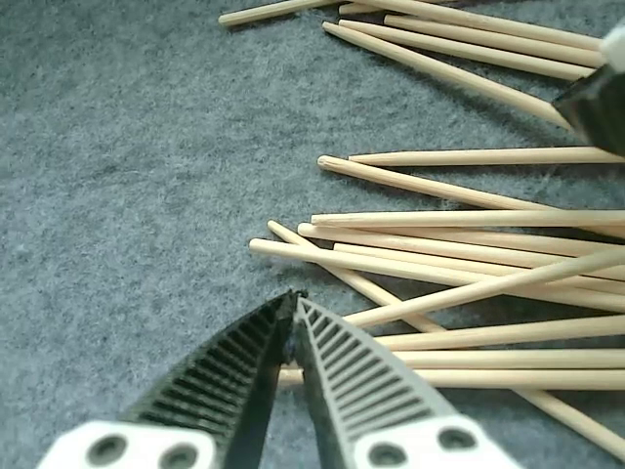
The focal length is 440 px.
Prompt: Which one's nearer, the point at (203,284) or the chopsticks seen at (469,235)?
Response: The chopsticks seen at (469,235)

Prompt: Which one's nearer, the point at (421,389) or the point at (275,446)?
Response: The point at (421,389)

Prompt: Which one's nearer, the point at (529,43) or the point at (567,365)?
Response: The point at (567,365)

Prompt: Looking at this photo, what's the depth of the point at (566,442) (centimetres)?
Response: 13.4 cm

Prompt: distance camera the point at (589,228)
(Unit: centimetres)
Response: 15.0 cm

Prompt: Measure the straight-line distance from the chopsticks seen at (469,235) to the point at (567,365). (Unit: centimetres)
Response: 5.1 cm

